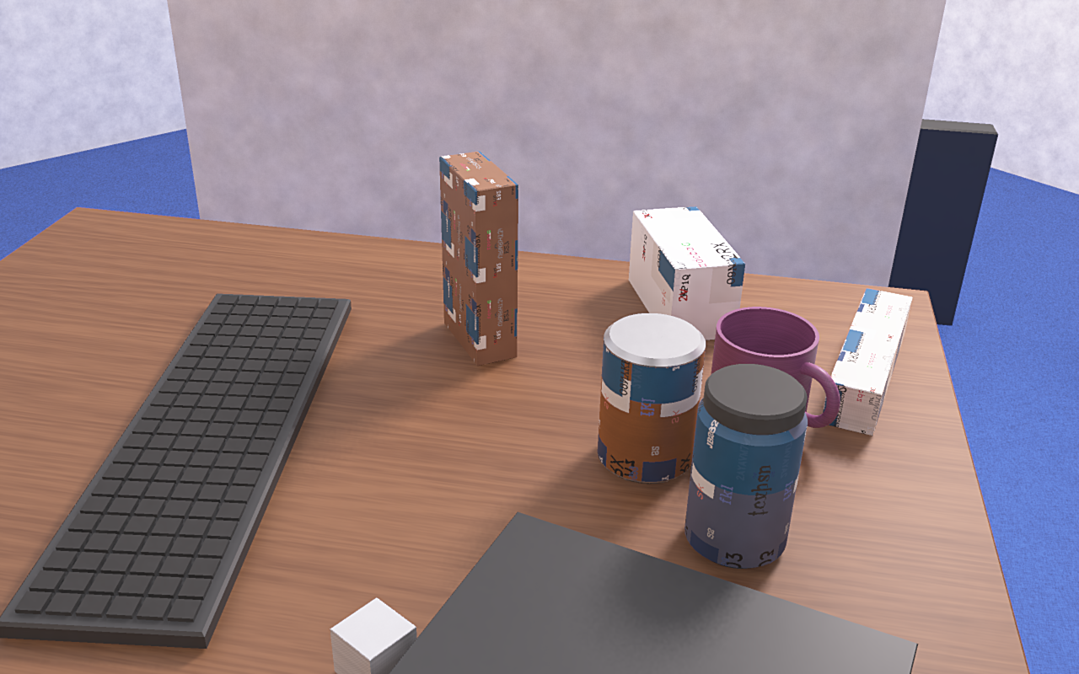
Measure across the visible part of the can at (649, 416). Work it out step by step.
Real span ≈ 12.6 cm
Edge pixels: (646, 483), (656, 313)
Span in the image = √((656 - 646)² + (483 - 313)²) = 170 px
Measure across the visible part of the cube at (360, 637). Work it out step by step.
Real span ≈ 4.0 cm
Edge pixels: (341, 622), (394, 664)
Span in the image = √((394 - 341)² + (664 - 622)²) = 68 px
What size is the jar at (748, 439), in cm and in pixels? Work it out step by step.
Real span ≈ 13.7 cm
Edge pixels: (727, 566), (761, 365)
Span in the image = √((761 - 727)² + (566 - 365)²) = 204 px
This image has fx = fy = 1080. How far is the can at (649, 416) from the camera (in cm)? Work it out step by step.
Distance = focal length · real span / span in the image = 1080 · 12.6 / 170 = 80.0 cm
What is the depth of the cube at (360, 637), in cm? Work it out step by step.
Distance = focal length · real span / span in the image = 1080 · 4.0 / 68 = 63.5 cm
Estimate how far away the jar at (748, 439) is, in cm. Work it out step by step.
Distance = focal length · real span / span in the image = 1080 · 13.7 / 204 = 72.5 cm
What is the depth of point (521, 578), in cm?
65.9
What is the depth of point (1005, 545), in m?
2.09
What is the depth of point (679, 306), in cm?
96.9
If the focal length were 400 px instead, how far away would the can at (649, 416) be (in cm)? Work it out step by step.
Distance = focal length · real span / span in the image = 400 · 12.6 / 170 = 29.6 cm
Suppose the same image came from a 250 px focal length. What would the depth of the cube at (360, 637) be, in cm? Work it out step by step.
Distance = focal length · real span / span in the image = 250 · 4.0 / 68 = 14.7 cm
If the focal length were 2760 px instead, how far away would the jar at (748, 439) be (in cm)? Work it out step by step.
Distance = focal length · real span / span in the image = 2760 · 13.7 / 204 = 185.4 cm
